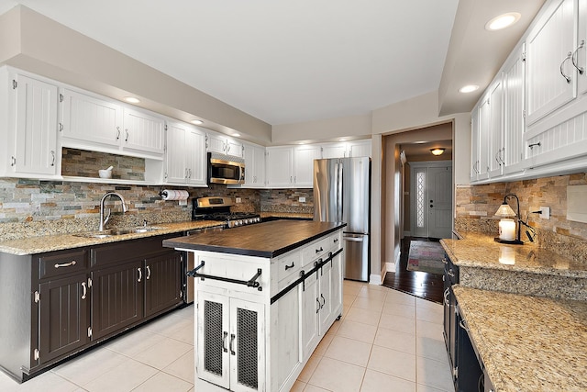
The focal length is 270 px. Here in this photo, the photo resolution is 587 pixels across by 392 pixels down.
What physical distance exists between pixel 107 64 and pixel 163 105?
0.64 meters

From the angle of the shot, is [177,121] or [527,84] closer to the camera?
[527,84]

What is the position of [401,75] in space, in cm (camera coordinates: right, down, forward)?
(117, -130, 297)

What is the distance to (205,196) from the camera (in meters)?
4.34

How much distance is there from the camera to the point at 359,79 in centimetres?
309

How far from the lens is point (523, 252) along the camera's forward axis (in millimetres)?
1811

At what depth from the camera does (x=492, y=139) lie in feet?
7.11

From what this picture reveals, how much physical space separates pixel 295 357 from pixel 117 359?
150 cm

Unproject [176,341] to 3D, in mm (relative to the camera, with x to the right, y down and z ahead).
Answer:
(-1074, 1331, 2518)

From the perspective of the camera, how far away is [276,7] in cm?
192

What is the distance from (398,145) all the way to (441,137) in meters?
0.96

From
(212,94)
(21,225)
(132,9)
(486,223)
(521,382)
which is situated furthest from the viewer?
(212,94)

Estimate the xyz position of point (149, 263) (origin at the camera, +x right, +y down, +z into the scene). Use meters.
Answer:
(-1.44, 0.68, 2.73)

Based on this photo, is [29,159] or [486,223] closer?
[29,159]

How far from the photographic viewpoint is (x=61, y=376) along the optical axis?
200 centimetres

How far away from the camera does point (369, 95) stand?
11.7ft

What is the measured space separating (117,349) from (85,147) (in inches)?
71.9

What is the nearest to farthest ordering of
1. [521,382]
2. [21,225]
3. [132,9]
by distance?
[521,382] → [132,9] → [21,225]

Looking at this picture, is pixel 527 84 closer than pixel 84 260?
Yes

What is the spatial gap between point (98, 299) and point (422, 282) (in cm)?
406

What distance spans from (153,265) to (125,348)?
0.74 meters

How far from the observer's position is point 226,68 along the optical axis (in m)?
2.84

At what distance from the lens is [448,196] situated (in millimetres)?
7953
